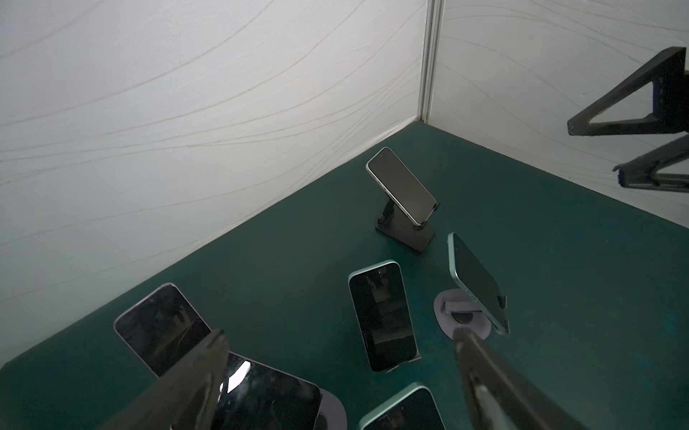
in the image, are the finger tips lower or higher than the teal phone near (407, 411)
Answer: higher
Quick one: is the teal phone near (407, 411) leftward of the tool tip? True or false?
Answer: false
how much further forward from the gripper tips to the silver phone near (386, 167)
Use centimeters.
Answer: around 37.3 centimeters
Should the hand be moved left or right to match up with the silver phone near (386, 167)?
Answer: right
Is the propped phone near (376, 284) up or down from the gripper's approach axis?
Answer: down
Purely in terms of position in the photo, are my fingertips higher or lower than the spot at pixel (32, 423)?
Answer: higher
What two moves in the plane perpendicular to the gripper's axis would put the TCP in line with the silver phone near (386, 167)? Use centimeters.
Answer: right 9.3 centimeters, down 5.6 centimeters
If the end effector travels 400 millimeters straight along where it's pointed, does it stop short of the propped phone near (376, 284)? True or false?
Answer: false
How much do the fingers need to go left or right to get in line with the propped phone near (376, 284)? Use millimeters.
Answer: right 51 millimeters
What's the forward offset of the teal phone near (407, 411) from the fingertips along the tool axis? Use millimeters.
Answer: around 47 millimeters
